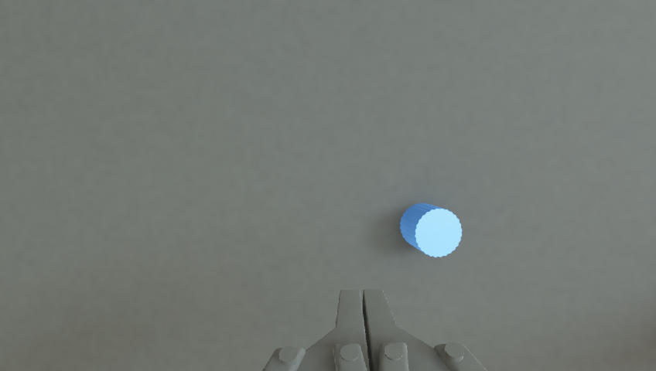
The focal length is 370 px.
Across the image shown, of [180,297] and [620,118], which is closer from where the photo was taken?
[180,297]

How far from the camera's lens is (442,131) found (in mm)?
237

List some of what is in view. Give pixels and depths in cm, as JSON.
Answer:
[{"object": "cap", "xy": [431, 229], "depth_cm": 21.3}]

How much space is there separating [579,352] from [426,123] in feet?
0.64

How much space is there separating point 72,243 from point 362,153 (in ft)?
0.58

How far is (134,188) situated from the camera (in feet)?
0.70

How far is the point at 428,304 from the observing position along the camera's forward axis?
0.24 meters

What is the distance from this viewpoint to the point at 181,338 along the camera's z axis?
0.734 feet

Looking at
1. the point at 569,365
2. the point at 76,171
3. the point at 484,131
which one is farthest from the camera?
the point at 569,365

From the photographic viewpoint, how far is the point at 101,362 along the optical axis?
0.22 m

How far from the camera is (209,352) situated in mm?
227

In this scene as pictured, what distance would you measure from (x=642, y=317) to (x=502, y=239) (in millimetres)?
126

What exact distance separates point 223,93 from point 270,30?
4.6 cm

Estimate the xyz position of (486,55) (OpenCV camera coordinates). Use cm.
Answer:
(10.1, -8.3, 23.8)

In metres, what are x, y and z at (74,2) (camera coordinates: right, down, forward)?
(-0.138, -0.100, 0.203)

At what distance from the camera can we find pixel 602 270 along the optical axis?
0.855 ft

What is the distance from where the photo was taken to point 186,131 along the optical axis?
0.22m
